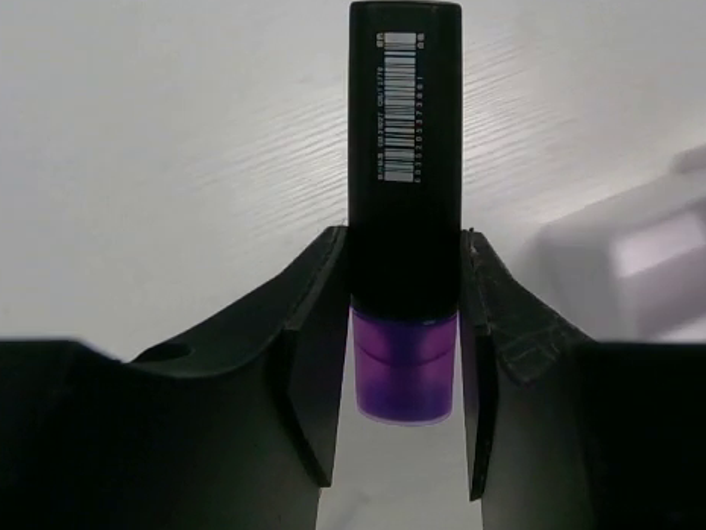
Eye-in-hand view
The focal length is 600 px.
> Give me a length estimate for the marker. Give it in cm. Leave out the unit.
10
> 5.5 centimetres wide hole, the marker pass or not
yes
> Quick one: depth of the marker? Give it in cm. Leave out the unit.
13
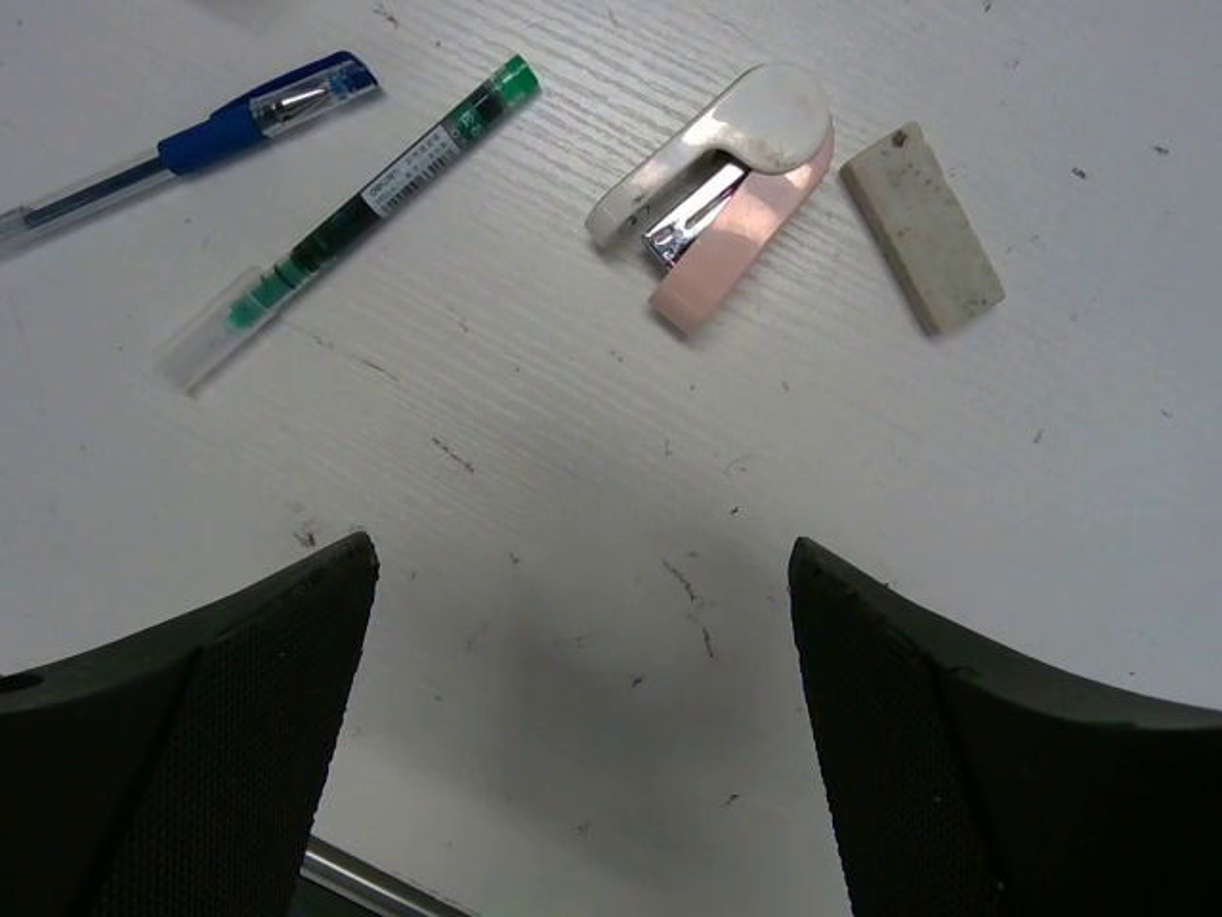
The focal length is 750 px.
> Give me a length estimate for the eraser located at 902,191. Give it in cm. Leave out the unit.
5
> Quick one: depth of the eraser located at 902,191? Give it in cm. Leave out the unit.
20
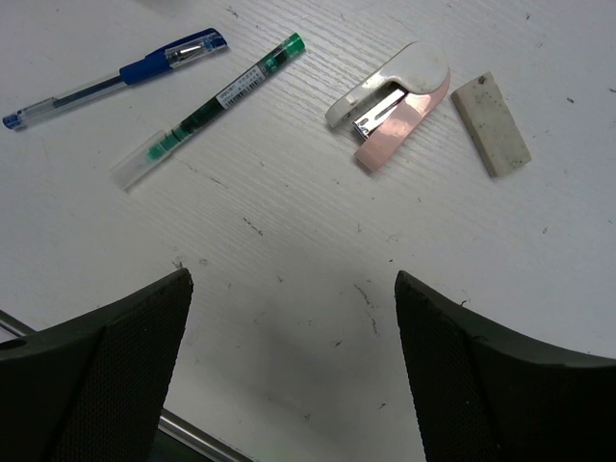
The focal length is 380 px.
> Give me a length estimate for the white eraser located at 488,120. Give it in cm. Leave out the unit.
5
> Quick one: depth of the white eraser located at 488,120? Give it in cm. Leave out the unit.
20
